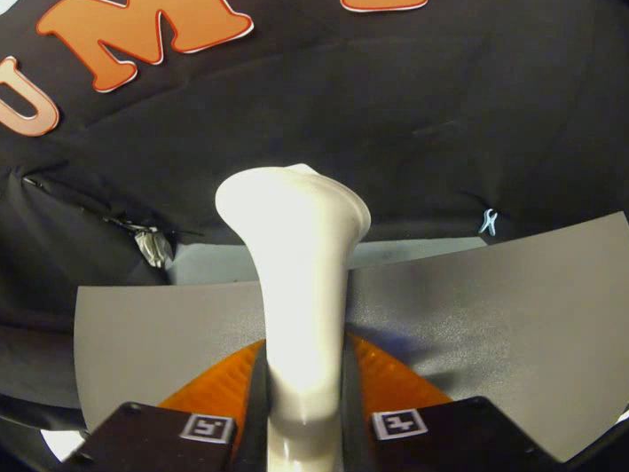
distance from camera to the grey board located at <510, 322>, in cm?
roughly 15.0 cm

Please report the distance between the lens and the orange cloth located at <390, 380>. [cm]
roughly 9.3 cm

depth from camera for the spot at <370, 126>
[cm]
roughly 64.3 cm

